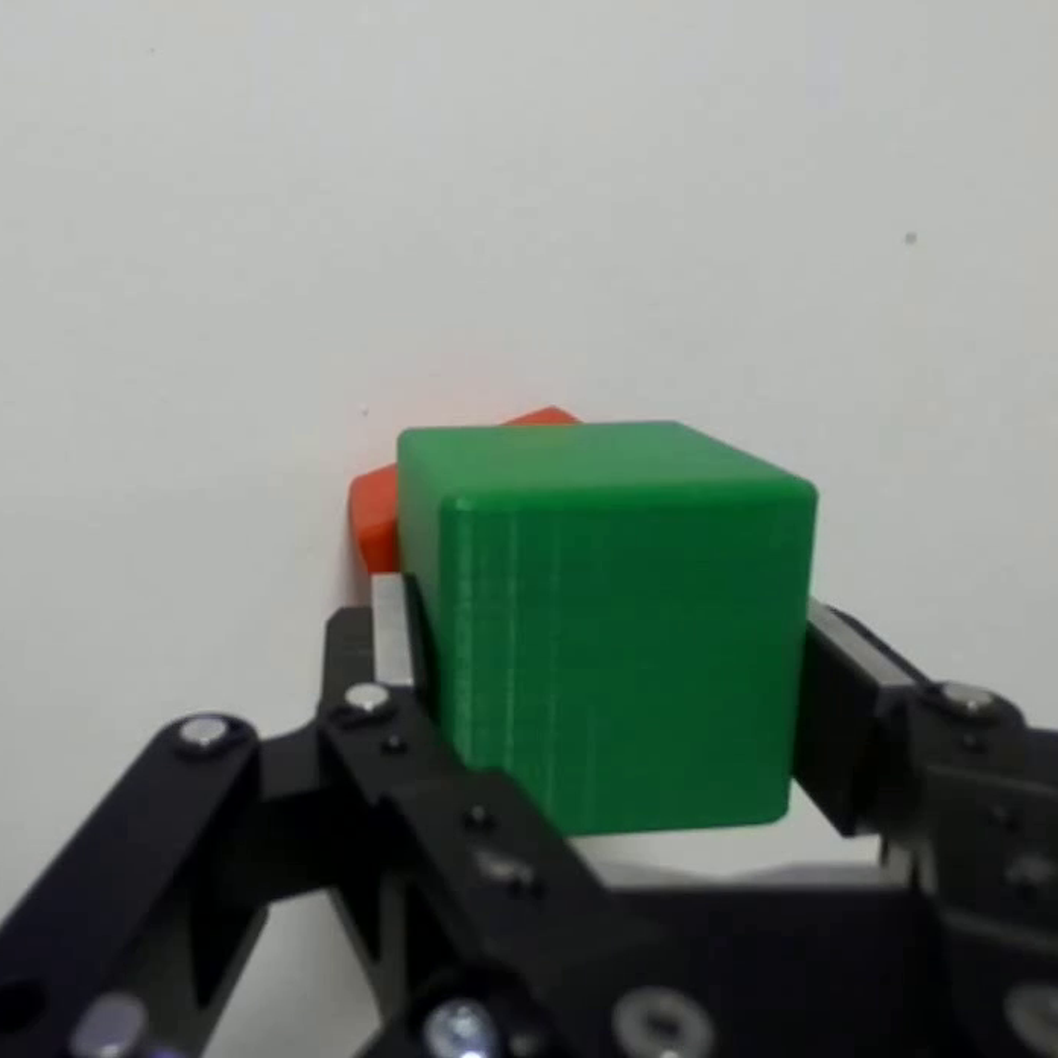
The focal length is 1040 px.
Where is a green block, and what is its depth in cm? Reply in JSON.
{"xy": [605, 538], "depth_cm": 14.0}
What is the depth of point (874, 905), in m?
0.09
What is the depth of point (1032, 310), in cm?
23.6
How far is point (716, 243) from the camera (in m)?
0.23
